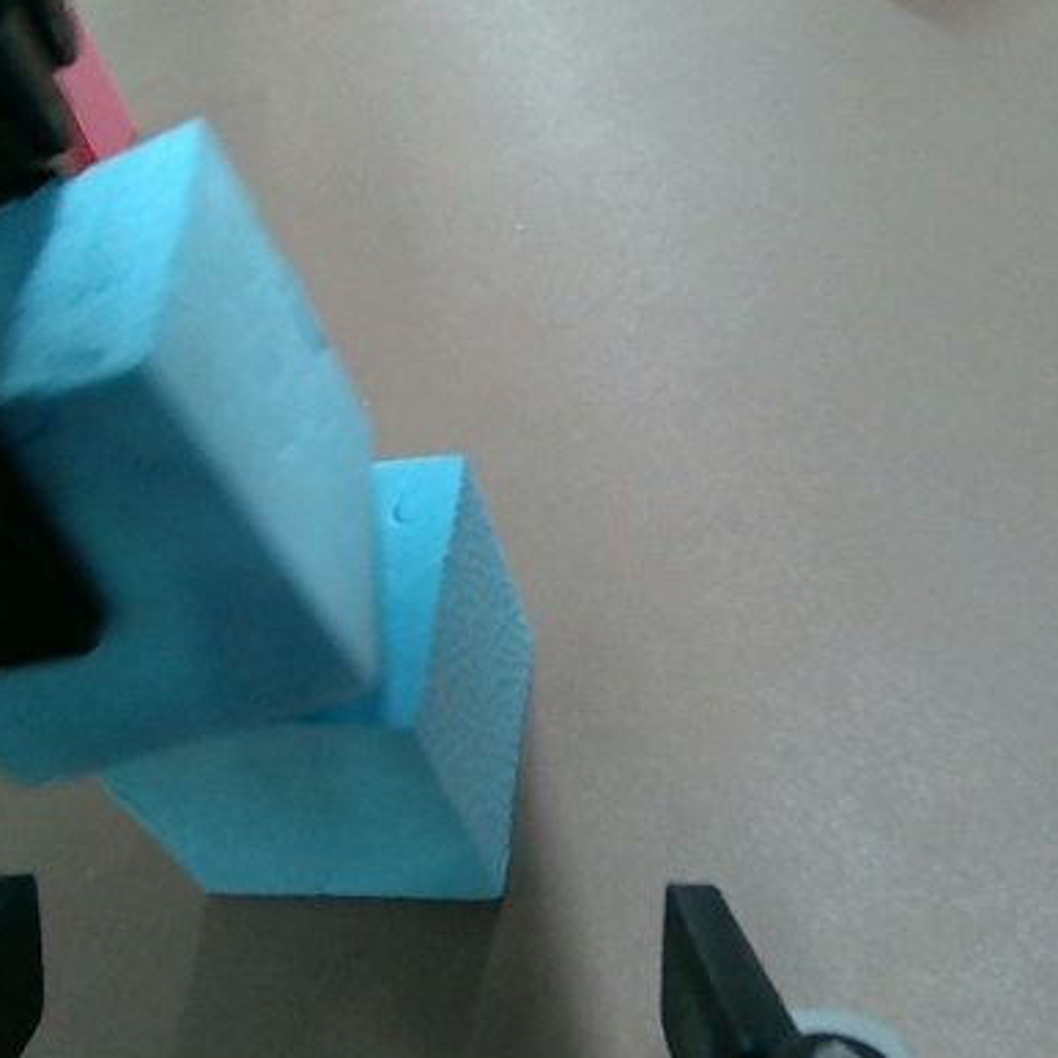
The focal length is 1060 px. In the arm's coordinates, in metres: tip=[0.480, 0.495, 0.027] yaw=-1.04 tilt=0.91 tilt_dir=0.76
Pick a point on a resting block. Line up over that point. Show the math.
Resting block: pixel (379, 796)
Where the gripper would land: (426, 986)
Offset right in the picture ≈ 0.004 m
Offset up in the picture ≈ 0.016 m
Picture right, in the arm's axes = (cos(yaw), sin(yaw)) = (cos(-1.04), sin(-1.04)) = (0.506, -0.862)
Picture up, in the arm's axes = (-sin(yaw), cos(yaw)) = (0.862, 0.506)
Move = offset right × picture right + offset up × picture up = 0.004 × (0.506, -0.862) + 0.016 × (0.862, 0.506) = (0.016, 0.005) m
Goal = tip + move = (0.480, 0.495) + (0.016, 0.005) = (0.496, 0.500) m
Length of the move = √(0.016² + 0.005²) = 0.017 m
Lined up before the move (within 0.02 m)? 0.017 < 0.02, so yes
